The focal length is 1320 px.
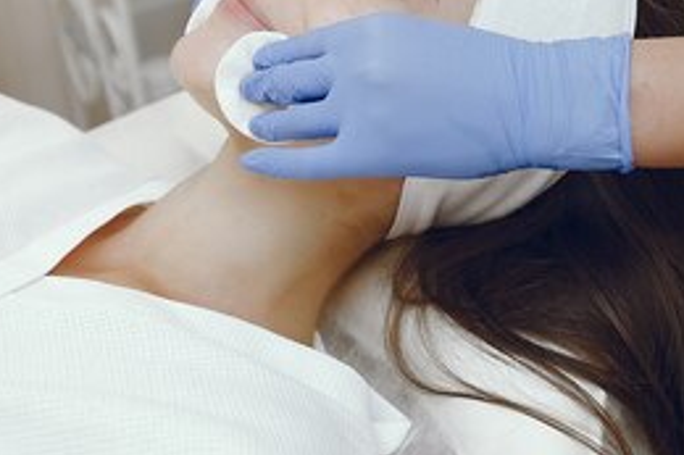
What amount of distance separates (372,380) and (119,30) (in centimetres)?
81

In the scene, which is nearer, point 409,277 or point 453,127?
point 453,127

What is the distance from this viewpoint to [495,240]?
3.67 feet

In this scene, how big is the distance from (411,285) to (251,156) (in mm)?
225

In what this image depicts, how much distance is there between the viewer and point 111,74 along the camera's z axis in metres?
1.90

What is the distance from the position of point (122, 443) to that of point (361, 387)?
7.8 inches

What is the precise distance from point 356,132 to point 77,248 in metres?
0.33

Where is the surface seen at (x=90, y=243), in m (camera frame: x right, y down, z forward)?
(-0.21, 0.01, 1.12)

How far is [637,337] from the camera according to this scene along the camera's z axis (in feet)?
3.41

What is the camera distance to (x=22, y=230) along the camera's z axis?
1.09 m

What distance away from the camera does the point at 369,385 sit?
109 cm

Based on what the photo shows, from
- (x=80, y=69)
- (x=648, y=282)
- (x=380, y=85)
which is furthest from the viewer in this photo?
(x=80, y=69)

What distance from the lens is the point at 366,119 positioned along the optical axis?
867mm

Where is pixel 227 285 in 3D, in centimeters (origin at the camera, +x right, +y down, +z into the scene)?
(-9, 5, 106)

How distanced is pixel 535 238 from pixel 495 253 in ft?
0.14

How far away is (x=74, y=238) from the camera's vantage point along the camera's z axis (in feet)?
3.47

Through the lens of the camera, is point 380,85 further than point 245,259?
No

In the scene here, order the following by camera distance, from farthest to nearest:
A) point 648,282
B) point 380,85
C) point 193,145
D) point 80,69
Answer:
point 80,69 → point 193,145 → point 648,282 → point 380,85

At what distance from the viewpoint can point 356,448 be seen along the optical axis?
0.96 m

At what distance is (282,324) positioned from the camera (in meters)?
1.08

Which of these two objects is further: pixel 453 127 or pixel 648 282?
pixel 648 282

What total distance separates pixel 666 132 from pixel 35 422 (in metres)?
0.46

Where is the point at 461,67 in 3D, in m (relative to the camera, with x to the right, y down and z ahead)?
(0.08, -0.11, 0.86)
